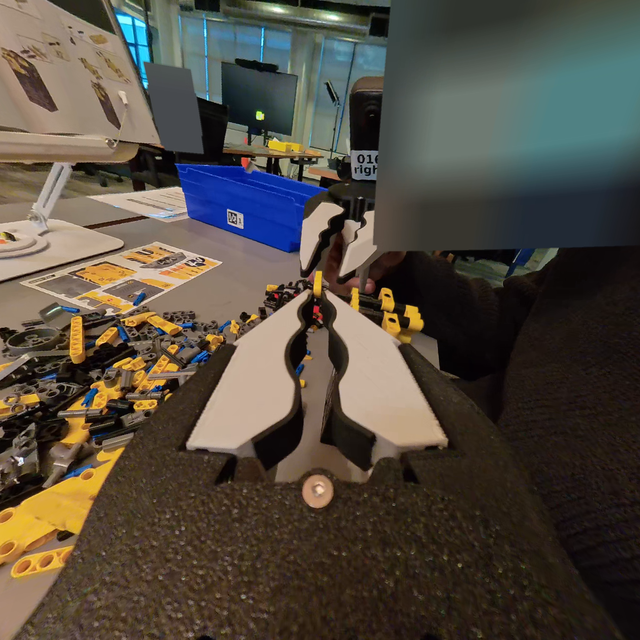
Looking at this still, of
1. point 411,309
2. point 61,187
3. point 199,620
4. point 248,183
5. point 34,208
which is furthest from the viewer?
point 248,183

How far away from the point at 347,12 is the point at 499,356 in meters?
6.913

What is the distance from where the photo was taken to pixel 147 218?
0.550 meters

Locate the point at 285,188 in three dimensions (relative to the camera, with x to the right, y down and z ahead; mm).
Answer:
(-87, -332, 678)

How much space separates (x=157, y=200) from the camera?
65.9cm

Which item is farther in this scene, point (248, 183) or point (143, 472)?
point (248, 183)

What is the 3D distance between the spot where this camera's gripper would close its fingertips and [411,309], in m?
0.063

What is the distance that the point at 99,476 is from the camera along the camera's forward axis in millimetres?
154

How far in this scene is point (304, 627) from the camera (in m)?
0.037

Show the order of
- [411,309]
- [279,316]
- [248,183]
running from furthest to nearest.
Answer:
[248,183], [411,309], [279,316]

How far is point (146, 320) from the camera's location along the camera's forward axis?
0.275 m

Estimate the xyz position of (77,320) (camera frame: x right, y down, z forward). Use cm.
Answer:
(-22.8, 0.0, 25.3)

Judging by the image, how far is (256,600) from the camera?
39 millimetres

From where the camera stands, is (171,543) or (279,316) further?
(279,316)

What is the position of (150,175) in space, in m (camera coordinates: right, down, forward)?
(-1.244, -1.058, 1.967)

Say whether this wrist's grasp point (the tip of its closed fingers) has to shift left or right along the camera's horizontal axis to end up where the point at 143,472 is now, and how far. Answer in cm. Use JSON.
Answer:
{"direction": "left", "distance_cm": 3.8}

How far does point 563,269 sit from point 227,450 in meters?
0.316

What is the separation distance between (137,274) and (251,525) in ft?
1.328

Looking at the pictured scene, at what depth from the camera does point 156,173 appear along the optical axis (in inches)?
74.93

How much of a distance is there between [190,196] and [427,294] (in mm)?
518

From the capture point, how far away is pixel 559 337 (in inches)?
8.47

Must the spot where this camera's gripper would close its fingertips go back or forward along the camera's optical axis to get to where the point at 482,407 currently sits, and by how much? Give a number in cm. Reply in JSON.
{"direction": "forward", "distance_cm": 10.2}

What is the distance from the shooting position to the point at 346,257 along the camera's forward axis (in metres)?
0.183

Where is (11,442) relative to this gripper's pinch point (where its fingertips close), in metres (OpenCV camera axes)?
(-0.187, 0.088, 0.010)

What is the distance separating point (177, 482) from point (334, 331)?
6.6cm

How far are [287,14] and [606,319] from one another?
24.004 feet

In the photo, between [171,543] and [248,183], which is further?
[248,183]
